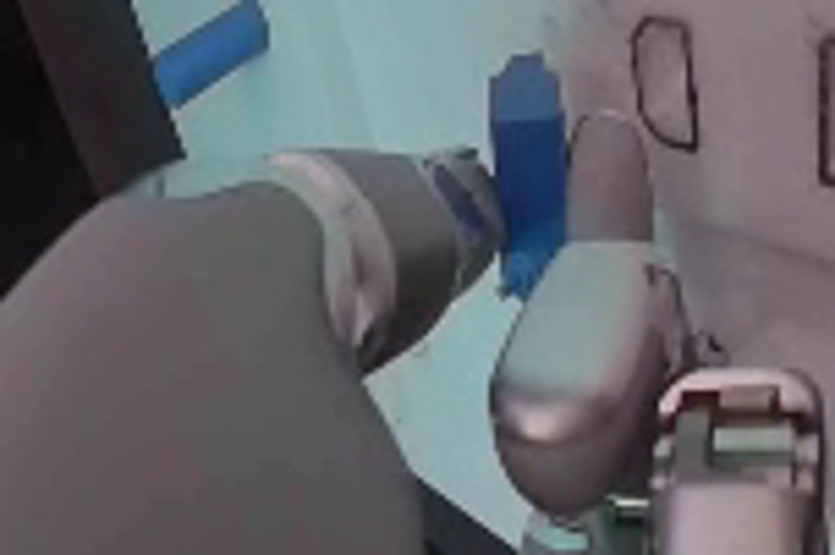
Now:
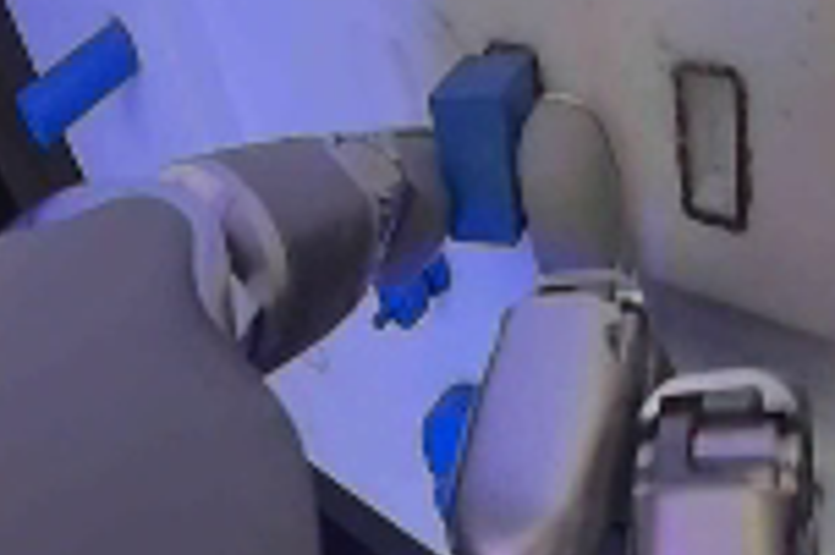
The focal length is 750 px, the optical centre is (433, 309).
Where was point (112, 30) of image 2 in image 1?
[245, 6]
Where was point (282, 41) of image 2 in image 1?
[426, 22]
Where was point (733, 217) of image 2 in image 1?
out of view
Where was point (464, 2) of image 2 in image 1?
out of view
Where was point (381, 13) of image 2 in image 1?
out of view
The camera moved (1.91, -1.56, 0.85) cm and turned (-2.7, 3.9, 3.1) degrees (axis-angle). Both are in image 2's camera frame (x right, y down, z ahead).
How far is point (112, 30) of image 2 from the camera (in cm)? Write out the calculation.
In image 1: (245, 6)
Lens distortion: too large to triangulate
Depth: about 21.4 cm
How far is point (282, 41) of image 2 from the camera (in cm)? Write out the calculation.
In image 1: (426, 22)
Lens distortion: too large to triangulate
Depth: about 18.1 cm
